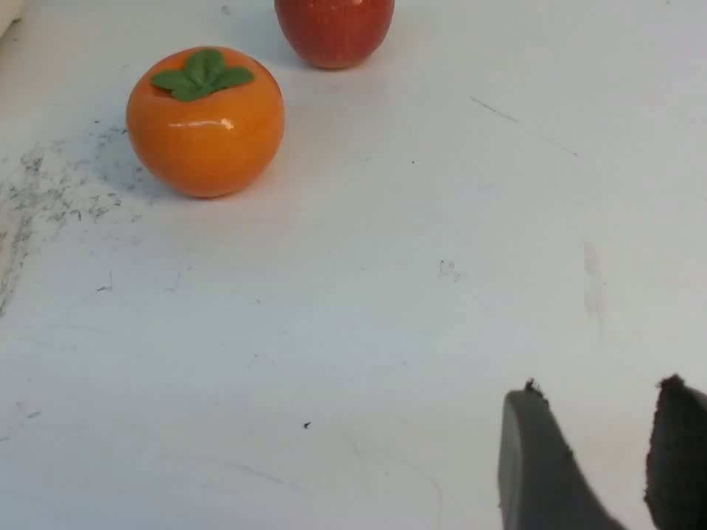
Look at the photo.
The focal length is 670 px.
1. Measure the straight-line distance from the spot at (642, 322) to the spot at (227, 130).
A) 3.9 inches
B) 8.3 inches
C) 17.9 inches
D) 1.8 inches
B
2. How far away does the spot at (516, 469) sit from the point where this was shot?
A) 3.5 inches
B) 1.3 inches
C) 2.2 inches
A
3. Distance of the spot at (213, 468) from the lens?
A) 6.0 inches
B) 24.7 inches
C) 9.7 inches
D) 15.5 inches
C
